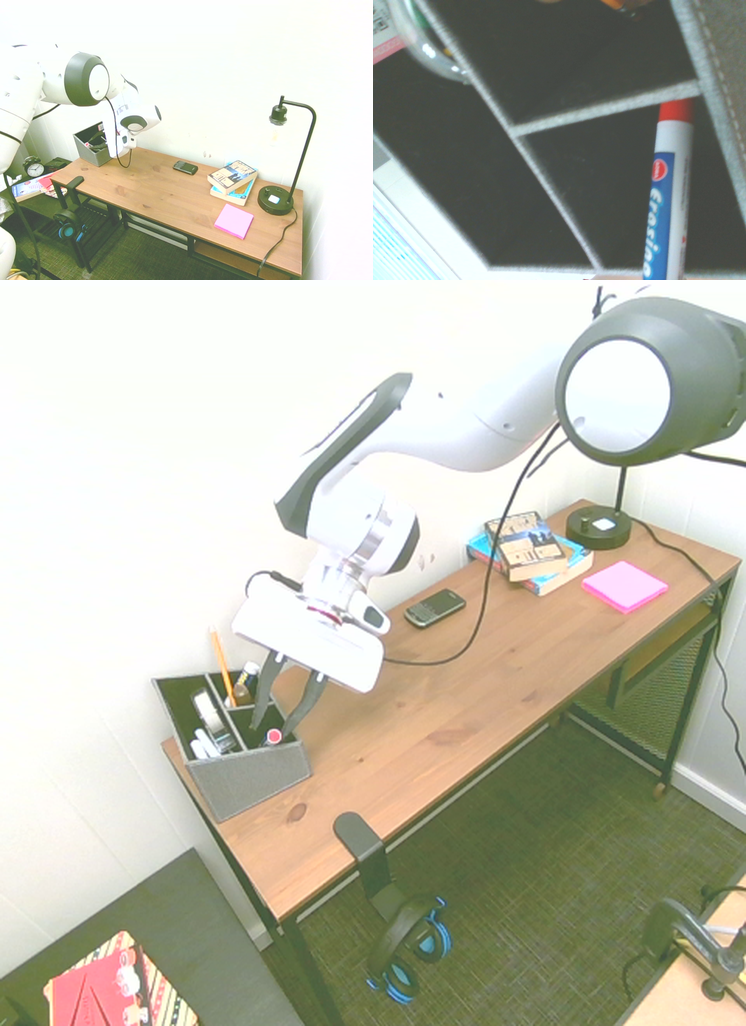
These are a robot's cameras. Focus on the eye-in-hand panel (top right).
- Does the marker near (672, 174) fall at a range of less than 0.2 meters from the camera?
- yes
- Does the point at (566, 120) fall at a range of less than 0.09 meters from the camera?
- no
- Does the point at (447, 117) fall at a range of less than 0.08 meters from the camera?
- no
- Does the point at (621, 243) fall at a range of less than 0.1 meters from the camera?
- no
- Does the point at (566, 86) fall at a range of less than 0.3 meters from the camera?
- yes
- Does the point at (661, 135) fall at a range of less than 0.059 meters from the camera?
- no
